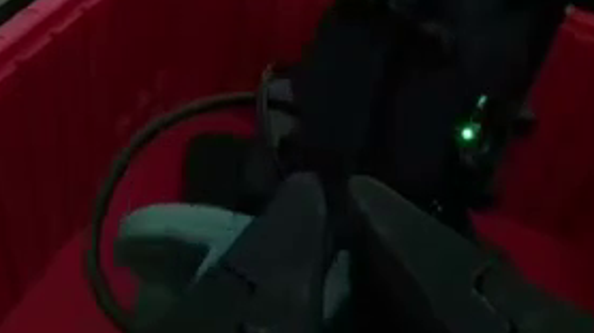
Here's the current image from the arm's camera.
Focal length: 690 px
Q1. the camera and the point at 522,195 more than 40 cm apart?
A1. yes

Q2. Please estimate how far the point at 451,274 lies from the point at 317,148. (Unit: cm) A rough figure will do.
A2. 17 cm

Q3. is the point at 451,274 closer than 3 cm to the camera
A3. no

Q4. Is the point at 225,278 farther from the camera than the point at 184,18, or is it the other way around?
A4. the point at 184,18

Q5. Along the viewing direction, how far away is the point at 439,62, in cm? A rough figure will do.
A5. 21 cm

